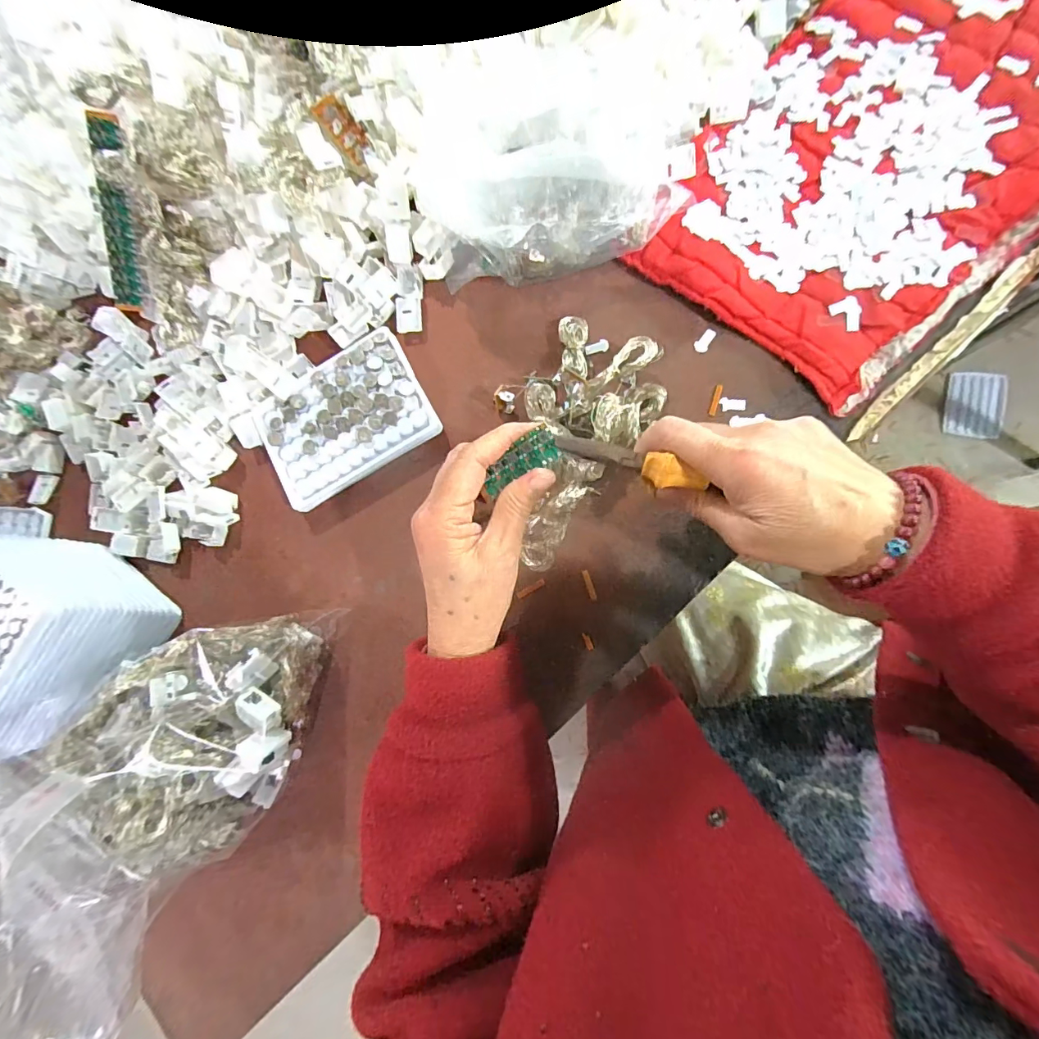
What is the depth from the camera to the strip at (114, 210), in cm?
34.7
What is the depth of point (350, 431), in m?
0.357
